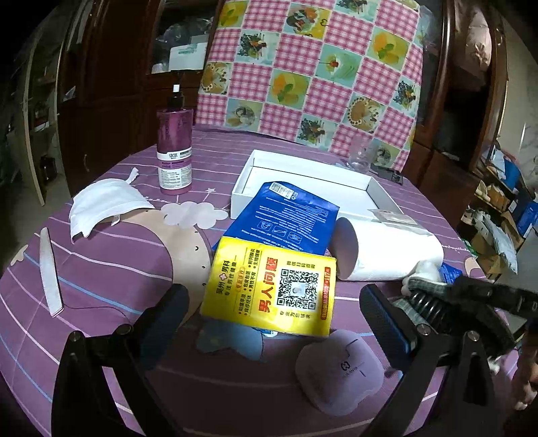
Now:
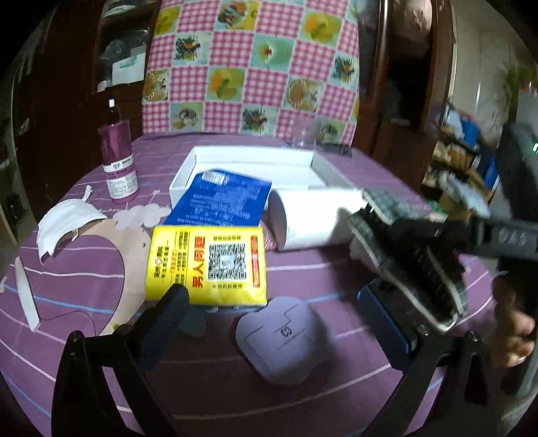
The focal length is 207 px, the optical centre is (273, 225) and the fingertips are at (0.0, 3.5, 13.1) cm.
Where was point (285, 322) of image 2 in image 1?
[345, 356]
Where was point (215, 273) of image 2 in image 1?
[285, 300]
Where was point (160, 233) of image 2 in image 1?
[228, 246]
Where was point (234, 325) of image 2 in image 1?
[295, 354]
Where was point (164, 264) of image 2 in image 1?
[229, 281]
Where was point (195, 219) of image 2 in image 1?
[262, 234]
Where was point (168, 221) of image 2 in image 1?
[232, 230]
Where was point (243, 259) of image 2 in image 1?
[315, 289]
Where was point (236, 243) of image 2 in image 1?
[310, 271]
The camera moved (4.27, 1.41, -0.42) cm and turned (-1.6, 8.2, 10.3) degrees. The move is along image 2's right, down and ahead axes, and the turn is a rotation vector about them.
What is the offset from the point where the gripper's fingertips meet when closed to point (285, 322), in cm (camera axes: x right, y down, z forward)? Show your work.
Match in image 1: (345, 356)
Lens distortion: too large to triangulate
Depth by eye ≈ 13.9 cm
Right of the camera ≈ 0.9 cm
Down from the camera ≈ 7.1 cm
From the fingertips = (right, down, depth) - fingertips = (0.9, 7.1, 13.9) - (0.0, 3.5, 13.1) = (0.9, 3.6, 0.8) cm
Between the fingers? no
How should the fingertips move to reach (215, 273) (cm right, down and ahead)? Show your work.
Match in image 1: (285, 300)
Lens distortion: small
Without the rotation = (285, 300) rotated by (1.6, -8.2, -10.3) degrees = (268, 293)
Disparity in x = 268 - 215 = 53 px
Pixels from centre = 268 - 273 = -5 px
Depth = (focal length · move right - pixels from centre · move ahead) / disparity = (207 · 4.27 - (-5) · (-0.42)) / 53 = (883.89 - 2.1) / 53 = 881.79 / 53 = 16.6 cm
Right of the camera ≈ -4.9 cm
Down from the camera ≈ 4.1 cm
From the fingertips = (right, down, depth) - fingertips = (-4.9, 4.1, 16.6) - (0.0, 3.5, 13.1) = (-4.9, 0.6, 3.5) cm
Between the fingers? no
